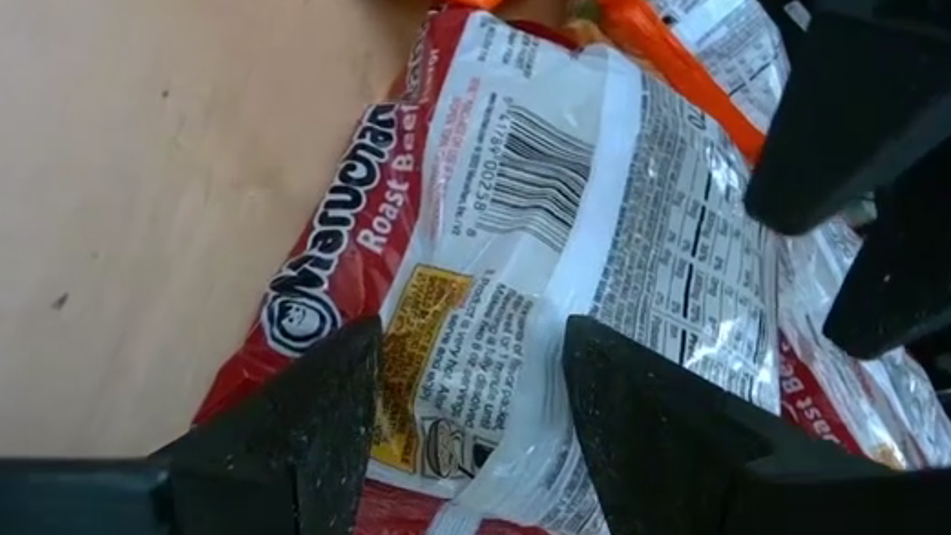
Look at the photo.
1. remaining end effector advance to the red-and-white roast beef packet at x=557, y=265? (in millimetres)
11 millimetres
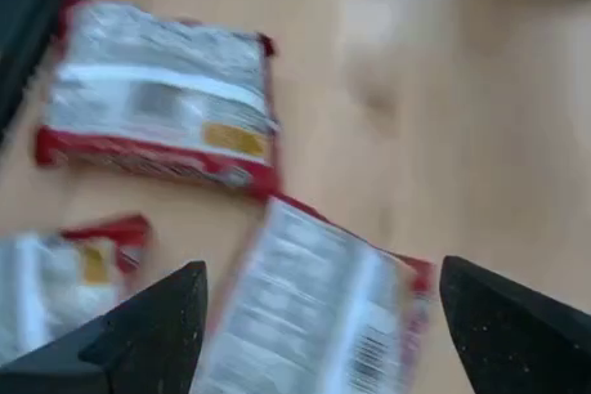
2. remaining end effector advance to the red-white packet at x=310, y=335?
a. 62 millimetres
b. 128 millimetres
a.
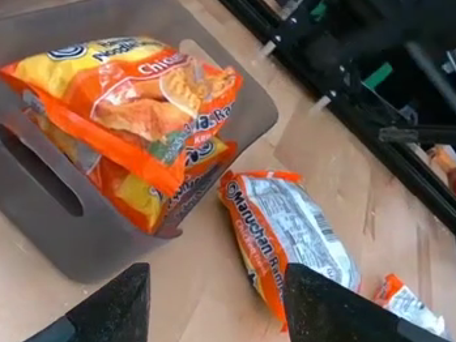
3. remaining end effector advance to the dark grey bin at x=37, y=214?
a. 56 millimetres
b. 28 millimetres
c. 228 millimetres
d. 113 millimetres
d.
